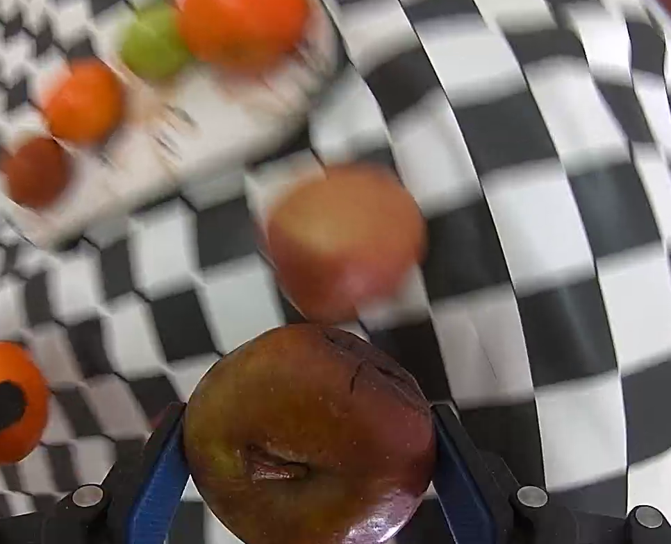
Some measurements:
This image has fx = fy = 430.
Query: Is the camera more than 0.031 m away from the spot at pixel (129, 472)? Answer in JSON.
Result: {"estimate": true}
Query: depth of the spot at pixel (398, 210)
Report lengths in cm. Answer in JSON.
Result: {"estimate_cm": 15.8}
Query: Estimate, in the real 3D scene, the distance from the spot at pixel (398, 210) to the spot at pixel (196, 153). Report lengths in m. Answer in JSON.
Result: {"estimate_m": 0.139}
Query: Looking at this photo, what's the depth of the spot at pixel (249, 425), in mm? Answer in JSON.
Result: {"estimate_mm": 87}
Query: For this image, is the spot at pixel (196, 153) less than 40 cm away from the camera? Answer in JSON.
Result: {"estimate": true}
